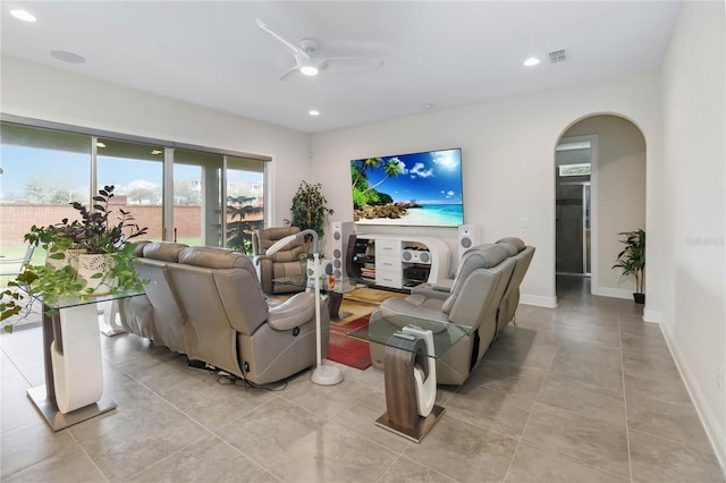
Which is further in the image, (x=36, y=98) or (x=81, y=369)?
(x=36, y=98)

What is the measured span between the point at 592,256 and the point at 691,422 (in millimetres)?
3673

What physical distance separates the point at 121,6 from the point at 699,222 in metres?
4.35

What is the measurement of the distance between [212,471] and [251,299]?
35.7 inches

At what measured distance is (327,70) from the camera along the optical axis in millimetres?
3695

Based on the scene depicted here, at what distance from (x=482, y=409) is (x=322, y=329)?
126 cm

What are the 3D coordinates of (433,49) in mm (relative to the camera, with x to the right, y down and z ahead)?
(681, -1847, 3361)

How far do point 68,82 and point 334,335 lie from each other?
4.07 metres

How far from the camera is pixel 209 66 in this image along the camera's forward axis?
3.73 m

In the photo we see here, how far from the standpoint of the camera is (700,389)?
2148mm

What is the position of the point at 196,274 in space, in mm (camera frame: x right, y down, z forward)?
(-1033, 208, 2176)

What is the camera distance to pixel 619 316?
4062 mm

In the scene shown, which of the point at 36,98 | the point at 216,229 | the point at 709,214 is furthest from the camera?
the point at 216,229

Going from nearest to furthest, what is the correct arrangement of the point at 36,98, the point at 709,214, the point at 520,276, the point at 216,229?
the point at 709,214, the point at 520,276, the point at 36,98, the point at 216,229

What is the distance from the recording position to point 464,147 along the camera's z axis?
203 inches

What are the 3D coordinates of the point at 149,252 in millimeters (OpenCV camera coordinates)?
(-1623, 82, 2656)

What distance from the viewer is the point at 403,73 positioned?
12.9ft

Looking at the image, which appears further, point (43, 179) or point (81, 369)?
point (43, 179)

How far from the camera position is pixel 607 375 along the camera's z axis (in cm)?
262

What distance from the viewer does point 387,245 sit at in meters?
5.45

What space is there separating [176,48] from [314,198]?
139 inches

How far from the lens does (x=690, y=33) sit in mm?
2459

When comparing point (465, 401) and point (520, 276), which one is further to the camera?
point (520, 276)
